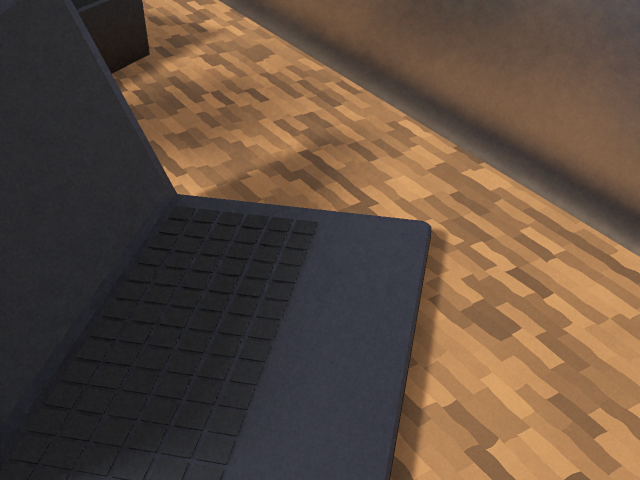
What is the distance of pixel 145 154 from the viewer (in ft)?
1.933

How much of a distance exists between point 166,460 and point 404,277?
0.204m

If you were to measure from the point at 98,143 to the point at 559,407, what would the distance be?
342 mm

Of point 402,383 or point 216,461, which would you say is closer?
point 216,461

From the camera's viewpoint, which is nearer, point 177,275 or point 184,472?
point 184,472

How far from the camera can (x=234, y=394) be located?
0.442 metres

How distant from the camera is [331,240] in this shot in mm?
565

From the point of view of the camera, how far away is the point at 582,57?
23.13 inches

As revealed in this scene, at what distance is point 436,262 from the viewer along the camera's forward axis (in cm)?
56.2

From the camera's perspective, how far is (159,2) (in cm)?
102.2

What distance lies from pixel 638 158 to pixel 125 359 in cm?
38.5

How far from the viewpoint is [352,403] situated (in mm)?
437

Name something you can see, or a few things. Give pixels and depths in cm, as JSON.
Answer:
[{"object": "laptop", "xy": [178, 298], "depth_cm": 51.1}]

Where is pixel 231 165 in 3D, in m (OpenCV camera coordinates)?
(-0.076, -0.064, 0.677)

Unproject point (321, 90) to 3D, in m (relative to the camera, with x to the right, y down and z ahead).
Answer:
(0.002, -0.151, 0.800)

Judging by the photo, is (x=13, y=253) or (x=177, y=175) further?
(x=177, y=175)

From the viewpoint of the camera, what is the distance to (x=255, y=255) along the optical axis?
54.9 cm

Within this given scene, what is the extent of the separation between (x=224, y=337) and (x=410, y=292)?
0.125m
